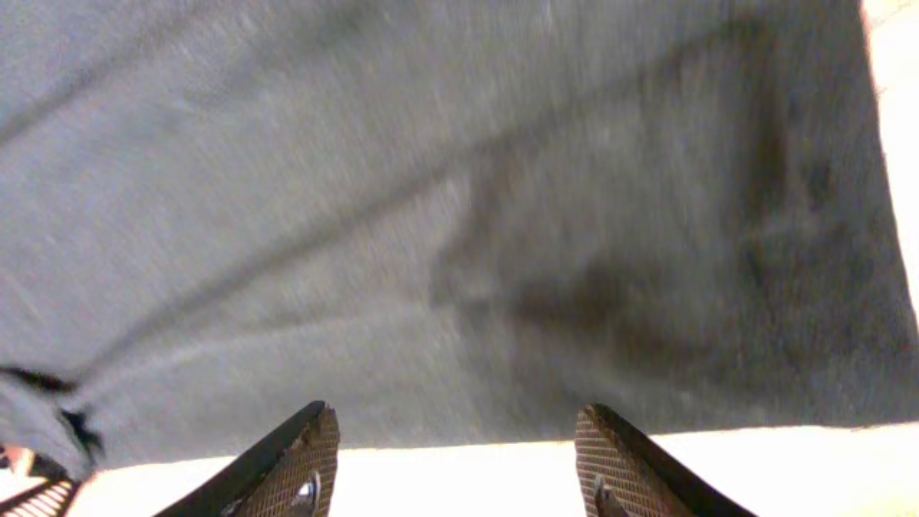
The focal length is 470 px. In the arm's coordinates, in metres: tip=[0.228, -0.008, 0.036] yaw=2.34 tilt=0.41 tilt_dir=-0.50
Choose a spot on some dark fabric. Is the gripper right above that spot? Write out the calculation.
Dark fabric: pixel (461, 216)
Going straight down, the gripper lands at: (519, 300)
Offset right in the image: about -0.018 m
Offset up in the image: about 0.023 m
Image right, in the arm's axes = (cos(yaw), sin(yaw)) = (cos(2.34), sin(2.34)) = (-0.696, 0.718)
Image up, in the arm's axes = (-sin(yaw), cos(yaw)) = (-0.718, -0.696)
Move = offset right * image right + offset up * image up = -0.018 * (-0.696, 0.718) + 0.023 * (-0.718, -0.696) = (-0.004, -0.029) m
New position = tip + move = (0.228, -0.008) + (-0.004, -0.029) = (0.224, -0.037) m
Length of the move = sqrt((-0.004)^2 + (-0.029)^2) = 0.029 m
Lined up (within 0.02 m)? 0.029 >= 0.02, so no
